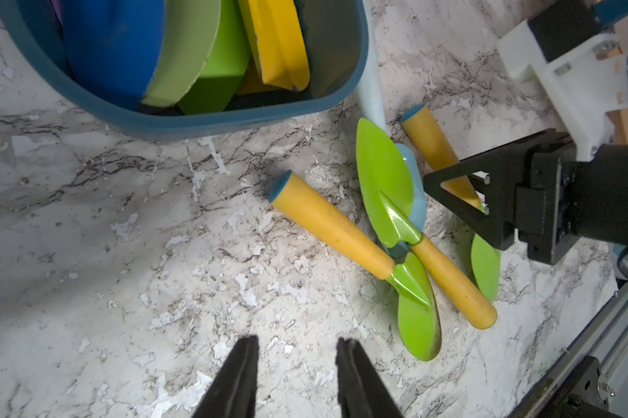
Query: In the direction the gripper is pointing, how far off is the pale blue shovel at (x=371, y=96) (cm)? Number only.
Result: 18.3
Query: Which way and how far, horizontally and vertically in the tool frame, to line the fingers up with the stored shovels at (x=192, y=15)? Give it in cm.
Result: left: 5.0, up: 9.5
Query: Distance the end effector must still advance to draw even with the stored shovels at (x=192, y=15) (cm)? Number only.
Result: 9.7
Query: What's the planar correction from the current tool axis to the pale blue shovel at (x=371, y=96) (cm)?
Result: right: 6.3, up: 4.4
